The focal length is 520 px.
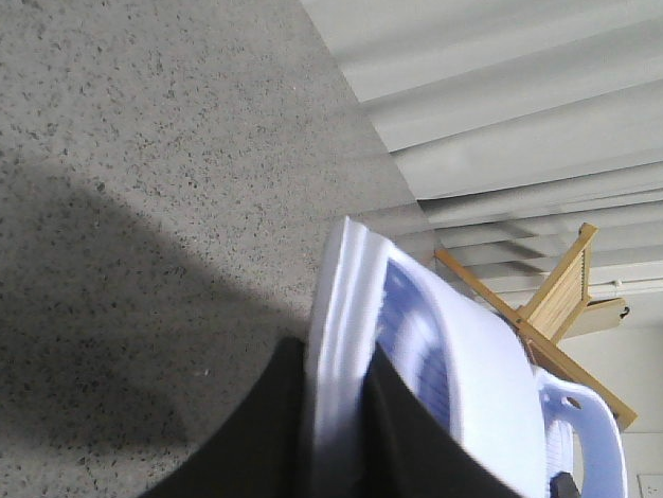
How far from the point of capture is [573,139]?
722mm

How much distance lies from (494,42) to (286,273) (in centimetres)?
33.8

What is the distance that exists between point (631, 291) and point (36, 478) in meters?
1.382

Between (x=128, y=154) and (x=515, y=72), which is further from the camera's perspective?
(x=515, y=72)

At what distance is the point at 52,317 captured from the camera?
0.209 meters

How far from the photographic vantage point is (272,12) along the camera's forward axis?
42.7 centimetres

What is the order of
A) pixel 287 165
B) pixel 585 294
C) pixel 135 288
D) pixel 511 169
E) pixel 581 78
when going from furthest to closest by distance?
pixel 585 294
pixel 511 169
pixel 581 78
pixel 287 165
pixel 135 288

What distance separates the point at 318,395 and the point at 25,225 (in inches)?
6.42

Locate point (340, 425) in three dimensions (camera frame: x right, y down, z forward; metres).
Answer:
(0.002, 0.030, 0.091)

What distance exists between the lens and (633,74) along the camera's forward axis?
58.5cm

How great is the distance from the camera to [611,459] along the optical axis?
307mm

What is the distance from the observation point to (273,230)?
38.7 centimetres

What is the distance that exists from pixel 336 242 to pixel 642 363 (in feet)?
6.127

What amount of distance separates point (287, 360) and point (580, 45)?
0.617m

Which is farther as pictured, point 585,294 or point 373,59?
point 585,294

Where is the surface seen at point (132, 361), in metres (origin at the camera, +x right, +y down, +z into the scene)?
(-0.092, 0.052, 0.245)

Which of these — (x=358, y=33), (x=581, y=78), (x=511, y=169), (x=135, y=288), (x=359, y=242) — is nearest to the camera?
(x=359, y=242)

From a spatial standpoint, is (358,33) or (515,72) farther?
(515,72)

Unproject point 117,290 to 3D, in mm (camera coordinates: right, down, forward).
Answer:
(-98, 19, 241)

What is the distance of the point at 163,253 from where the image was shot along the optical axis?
0.273 meters

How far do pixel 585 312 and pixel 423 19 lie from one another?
3.687 feet

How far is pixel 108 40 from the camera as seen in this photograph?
25.3 cm

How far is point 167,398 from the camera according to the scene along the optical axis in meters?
0.264
